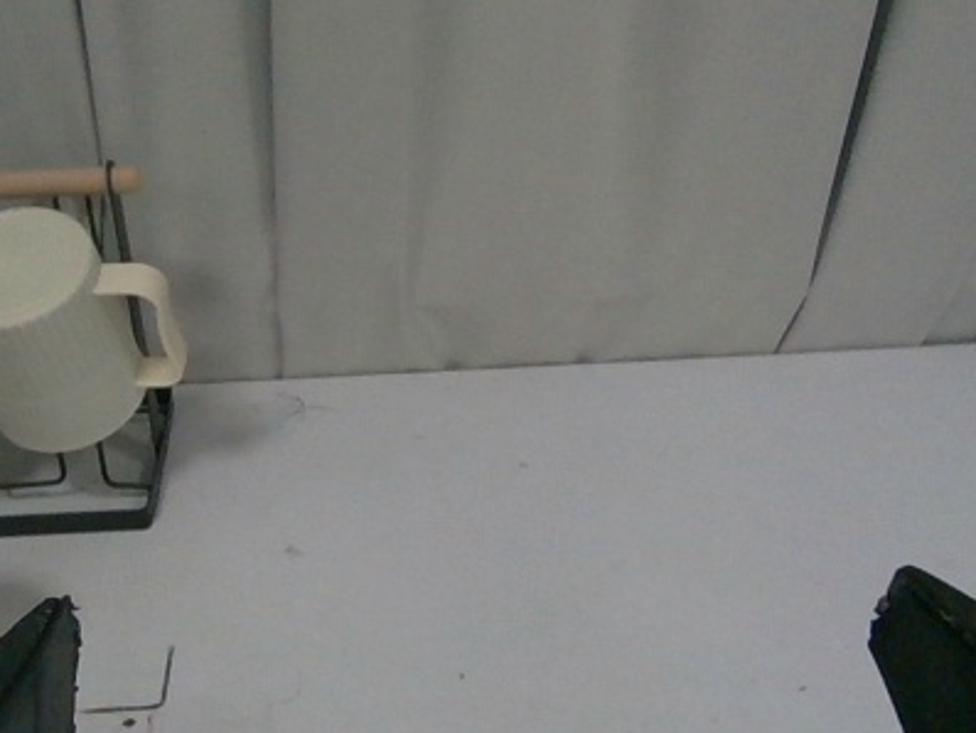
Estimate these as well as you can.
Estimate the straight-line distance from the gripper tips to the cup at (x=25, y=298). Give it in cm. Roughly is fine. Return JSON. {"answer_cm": 36}
